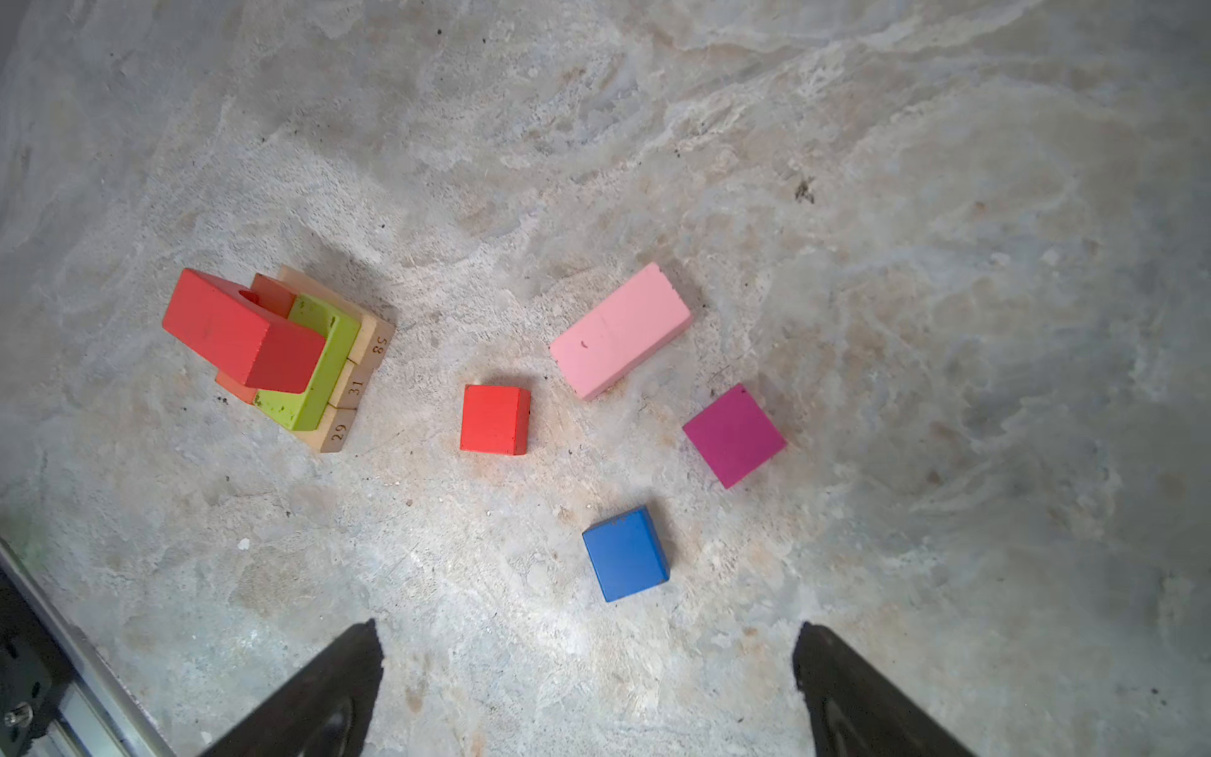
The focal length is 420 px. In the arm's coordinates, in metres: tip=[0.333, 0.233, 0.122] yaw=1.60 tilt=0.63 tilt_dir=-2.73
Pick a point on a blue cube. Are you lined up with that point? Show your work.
Blue cube: pixel (626, 554)
Going straight down, the gripper lands at: (635, 560)
Gap right in the picture: about -0.004 m
Gap up in the picture: about 0.002 m
Picture right, in the arm's axes = (cos(yaw), sin(yaw)) = (cos(1.60), sin(1.60)) = (-0.029, 1.000)
Picture up, in the arm's axes = (-sin(yaw), cos(yaw)) = (-1.000, -0.029)
Move = gap right * picture right + gap up * picture up = -0.004 * (-0.029, 1.000) + 0.002 * (-1.000, -0.029) = (-0.002, -0.004) m
New position = tip + move = (0.333, 0.233) + (-0.002, -0.004) = (0.331, 0.229) m
Distance to move = sqrt((-0.002)^2 + (-0.004)^2) = 0.004 m
Lined up (within 0.02 m)? 0.004 < 0.02, so yes
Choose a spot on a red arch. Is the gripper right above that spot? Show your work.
Red arch: pixel (229, 328)
Going straight down, the gripper lands at: (635, 560)
Gap right in the picture: about -0.169 m
Gap up in the picture: about 0.095 m
Picture right, in the arm's axes = (cos(yaw), sin(yaw)) = (cos(1.60), sin(1.60)) = (-0.029, 1.000)
Picture up, in the arm's axes = (-sin(yaw), cos(yaw)) = (-1.000, -0.029)
Move = gap right * picture right + gap up * picture up = -0.169 * (-0.029, 1.000) + 0.095 * (-1.000, -0.029) = (-0.090, -0.172) m
New position = tip + move = (0.333, 0.233) + (-0.090, -0.172) = (0.243, 0.061) m
Distance to move = sqrt((-0.090)^2 + (-0.172)^2) = 0.194 m
Lined up (within 0.02 m)? 0.194 >= 0.02, so no
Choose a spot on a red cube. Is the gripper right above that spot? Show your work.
Red cube: pixel (495, 420)
Going straight down, the gripper lands at: (635, 560)
Gap right in the picture: about -0.064 m
Gap up in the picture: about 0.058 m
Picture right, in the arm's axes = (cos(yaw), sin(yaw)) = (cos(1.60), sin(1.60)) = (-0.029, 1.000)
Picture up, in the arm's axes = (-sin(yaw), cos(yaw)) = (-1.000, -0.029)
Move = gap right * picture right + gap up * picture up = -0.064 * (-0.029, 1.000) + 0.058 * (-1.000, -0.029) = (-0.056, -0.066) m
New position = tip + move = (0.333, 0.233) + (-0.056, -0.066) = (0.277, 0.167) m
Distance to move = sqrt((-0.056)^2 + (-0.066)^2) = 0.087 m
Lined up (within 0.02 m)? 0.087 >= 0.02, so no
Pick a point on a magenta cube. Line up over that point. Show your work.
Magenta cube: pixel (734, 433)
Going straight down, the gripper lands at: (635, 560)
Gap right in the picture: about 0.041 m
Gap up in the picture: about 0.050 m
Picture right, in the arm's axes = (cos(yaw), sin(yaw)) = (cos(1.60), sin(1.60)) = (-0.029, 1.000)
Picture up, in the arm's axes = (-sin(yaw), cos(yaw)) = (-1.000, -0.029)
Move = gap right * picture right + gap up * picture up = 0.041 * (-0.029, 1.000) + 0.050 * (-1.000, -0.029) = (-0.051, 0.040) m
New position = tip + move = (0.333, 0.233) + (-0.051, 0.040) = (0.282, 0.273) m
Distance to move = sqrt((-0.051)^2 + 0.040^2) = 0.065 m
Lined up to begin with (within 0.02 m)? 0.065 >= 0.02, so no
